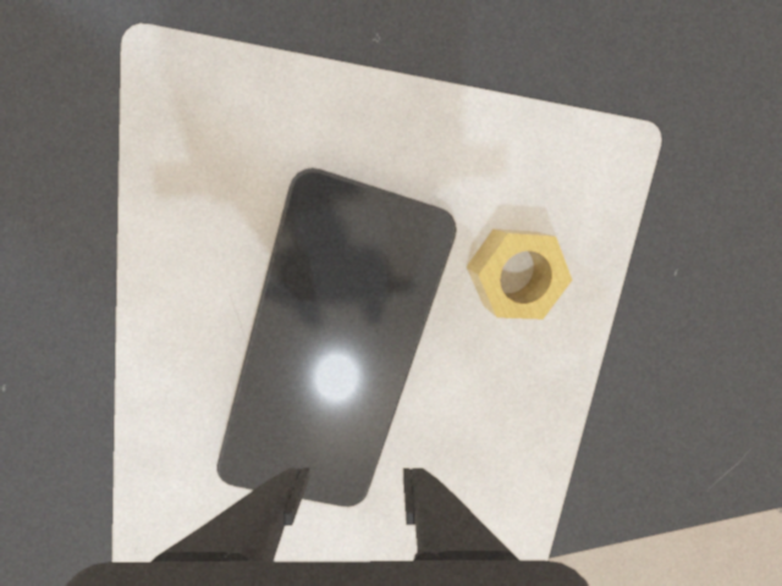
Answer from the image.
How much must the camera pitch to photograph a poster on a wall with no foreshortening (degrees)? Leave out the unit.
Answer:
75
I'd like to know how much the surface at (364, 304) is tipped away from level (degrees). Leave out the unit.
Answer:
0
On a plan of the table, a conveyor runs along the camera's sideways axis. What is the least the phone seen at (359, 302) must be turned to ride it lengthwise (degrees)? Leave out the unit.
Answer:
72
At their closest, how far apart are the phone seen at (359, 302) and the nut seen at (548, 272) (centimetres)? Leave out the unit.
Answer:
1.1
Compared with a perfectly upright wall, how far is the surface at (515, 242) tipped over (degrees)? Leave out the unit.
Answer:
90
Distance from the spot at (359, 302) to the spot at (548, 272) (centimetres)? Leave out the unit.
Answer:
8.8
